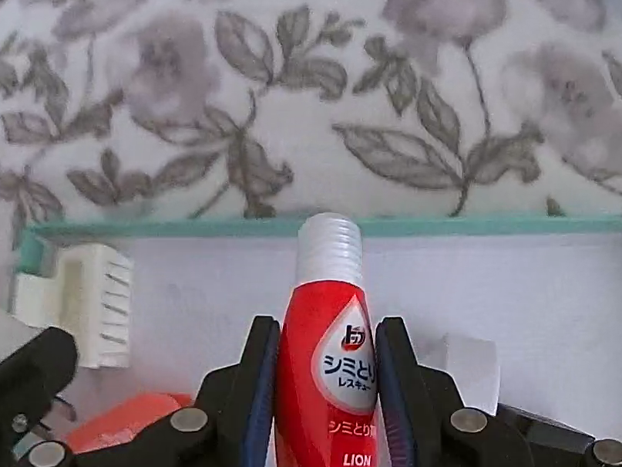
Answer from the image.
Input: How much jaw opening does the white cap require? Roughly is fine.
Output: Around 0.02 meters
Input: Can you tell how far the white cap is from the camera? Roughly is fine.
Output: Around 0.13 meters
